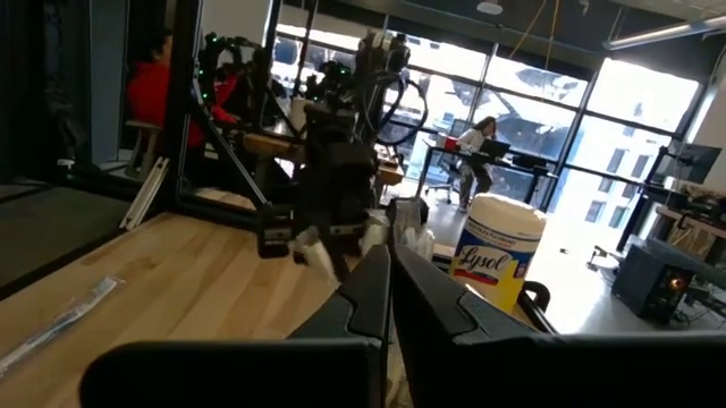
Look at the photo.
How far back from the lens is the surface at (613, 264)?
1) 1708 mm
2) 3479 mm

2) 3479 mm

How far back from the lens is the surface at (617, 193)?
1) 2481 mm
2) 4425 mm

2) 4425 mm

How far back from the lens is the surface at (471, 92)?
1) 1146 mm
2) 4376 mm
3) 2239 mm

2) 4376 mm

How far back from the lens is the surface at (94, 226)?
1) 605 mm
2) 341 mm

1) 605 mm

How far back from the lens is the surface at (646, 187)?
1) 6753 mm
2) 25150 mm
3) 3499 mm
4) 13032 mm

3) 3499 mm

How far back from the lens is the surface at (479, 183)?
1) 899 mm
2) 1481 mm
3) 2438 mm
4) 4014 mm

4) 4014 mm

